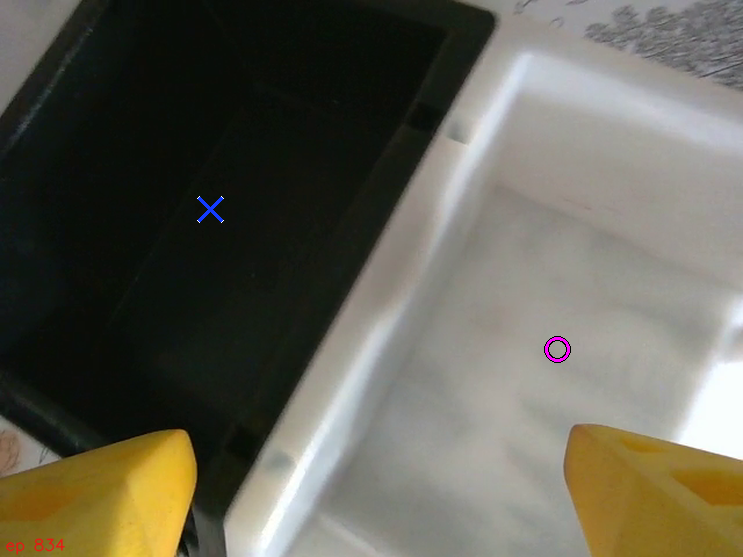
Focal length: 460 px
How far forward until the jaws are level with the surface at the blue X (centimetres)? 13 centimetres
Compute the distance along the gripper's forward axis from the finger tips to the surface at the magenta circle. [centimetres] 7 centimetres
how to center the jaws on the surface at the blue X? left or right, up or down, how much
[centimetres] 7 centimetres left and 1 centimetre up
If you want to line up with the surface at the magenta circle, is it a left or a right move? Right
